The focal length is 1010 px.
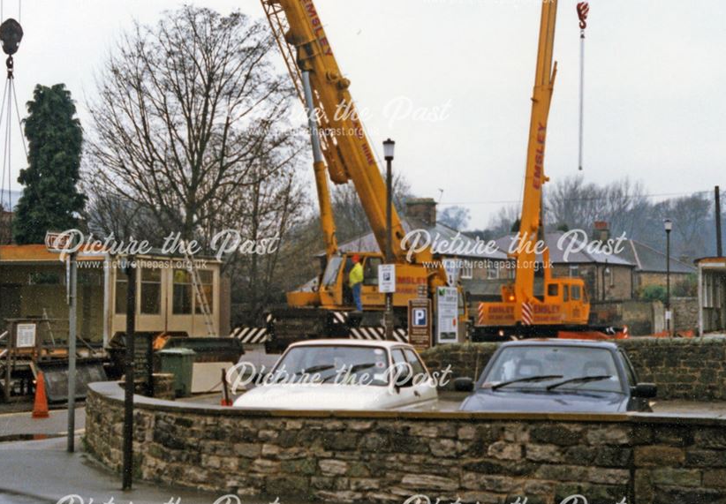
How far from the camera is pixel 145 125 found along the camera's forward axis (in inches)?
1505

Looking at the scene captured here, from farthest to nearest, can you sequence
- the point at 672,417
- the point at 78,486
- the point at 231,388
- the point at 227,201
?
the point at 227,201 > the point at 231,388 > the point at 78,486 > the point at 672,417

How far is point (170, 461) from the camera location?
958cm

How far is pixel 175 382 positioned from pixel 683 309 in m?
47.4

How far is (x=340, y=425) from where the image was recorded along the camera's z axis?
8821 mm

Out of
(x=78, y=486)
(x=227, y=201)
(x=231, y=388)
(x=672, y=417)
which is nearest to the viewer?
(x=672, y=417)

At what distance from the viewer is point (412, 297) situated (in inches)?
1088

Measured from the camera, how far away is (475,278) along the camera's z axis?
244 ft

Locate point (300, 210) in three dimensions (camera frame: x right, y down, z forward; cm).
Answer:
(-271, -180, 4385)

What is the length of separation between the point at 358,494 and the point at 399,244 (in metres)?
19.3

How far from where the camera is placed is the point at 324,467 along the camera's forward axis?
28.8ft

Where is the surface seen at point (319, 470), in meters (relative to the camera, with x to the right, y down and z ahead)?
(-0.38, 1.90, 8.80)

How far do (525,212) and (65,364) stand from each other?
13.0m

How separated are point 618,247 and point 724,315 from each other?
35983 millimetres

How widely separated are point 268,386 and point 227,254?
33.5 m

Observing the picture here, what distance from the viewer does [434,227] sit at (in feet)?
226

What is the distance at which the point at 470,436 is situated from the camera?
8391mm

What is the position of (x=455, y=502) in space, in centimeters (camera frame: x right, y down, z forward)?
(76, 206, 832)

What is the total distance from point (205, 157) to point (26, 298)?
554 inches

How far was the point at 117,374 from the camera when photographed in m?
22.8

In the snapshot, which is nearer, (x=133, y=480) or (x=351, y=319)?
(x=133, y=480)

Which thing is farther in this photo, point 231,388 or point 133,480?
point 231,388

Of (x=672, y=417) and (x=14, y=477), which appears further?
(x=14, y=477)
